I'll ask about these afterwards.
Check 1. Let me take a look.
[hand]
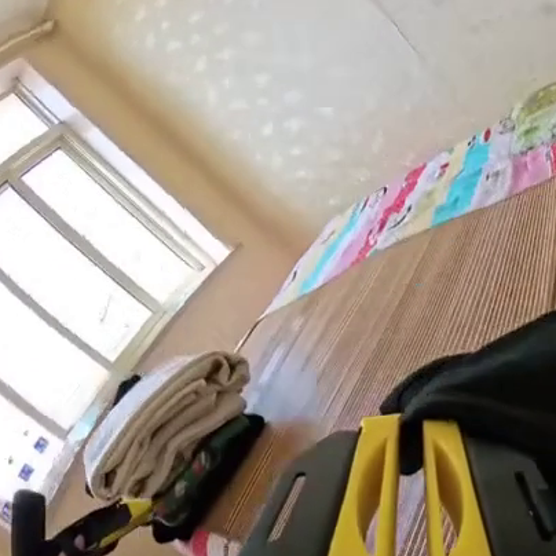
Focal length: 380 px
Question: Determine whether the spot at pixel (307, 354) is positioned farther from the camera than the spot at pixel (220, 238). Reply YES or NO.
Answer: NO

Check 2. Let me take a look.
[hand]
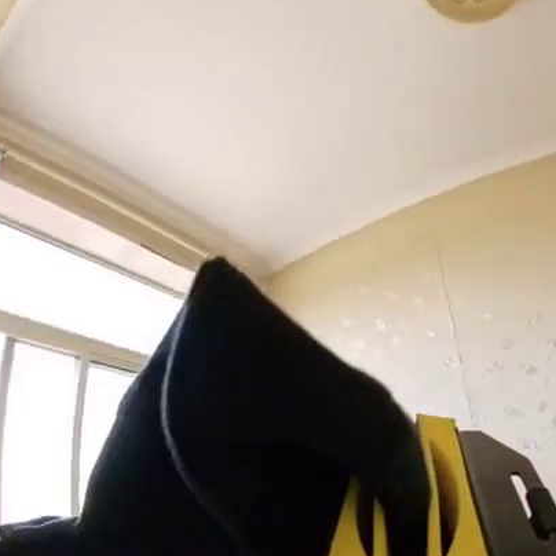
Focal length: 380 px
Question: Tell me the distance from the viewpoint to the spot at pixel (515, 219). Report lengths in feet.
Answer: 7.1

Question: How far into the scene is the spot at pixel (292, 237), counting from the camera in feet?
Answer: 11.4

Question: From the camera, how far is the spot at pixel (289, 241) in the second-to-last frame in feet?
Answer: 9.6

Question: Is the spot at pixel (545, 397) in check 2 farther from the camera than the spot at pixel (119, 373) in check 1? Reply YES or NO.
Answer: NO

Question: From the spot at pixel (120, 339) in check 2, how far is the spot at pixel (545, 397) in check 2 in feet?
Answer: 9.4

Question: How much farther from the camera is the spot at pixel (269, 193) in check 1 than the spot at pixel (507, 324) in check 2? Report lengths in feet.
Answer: 2.7

